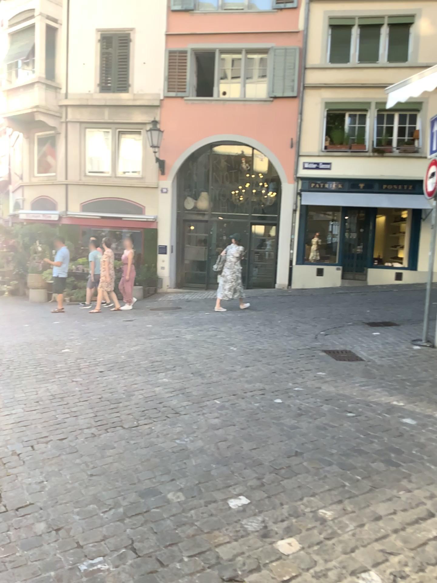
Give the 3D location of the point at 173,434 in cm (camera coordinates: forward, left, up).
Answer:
(344, 32, -107)

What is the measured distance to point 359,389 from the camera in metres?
4.53

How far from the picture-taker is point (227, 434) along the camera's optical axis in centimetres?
342

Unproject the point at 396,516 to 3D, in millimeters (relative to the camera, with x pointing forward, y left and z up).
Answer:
(2309, -858, -1114)

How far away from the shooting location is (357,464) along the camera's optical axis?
2.92 meters

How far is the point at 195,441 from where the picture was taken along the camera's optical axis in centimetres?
330

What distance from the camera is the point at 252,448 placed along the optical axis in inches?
125

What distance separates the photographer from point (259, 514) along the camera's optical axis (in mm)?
2350

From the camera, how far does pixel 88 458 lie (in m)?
3.08

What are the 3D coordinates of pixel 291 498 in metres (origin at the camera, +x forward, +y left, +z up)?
(2.50, -0.38, -1.11)

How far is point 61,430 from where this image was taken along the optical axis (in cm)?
357

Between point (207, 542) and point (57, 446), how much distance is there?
1.55 meters

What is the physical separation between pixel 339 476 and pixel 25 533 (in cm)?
168

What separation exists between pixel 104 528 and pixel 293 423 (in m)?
1.76

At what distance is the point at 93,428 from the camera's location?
360 centimetres
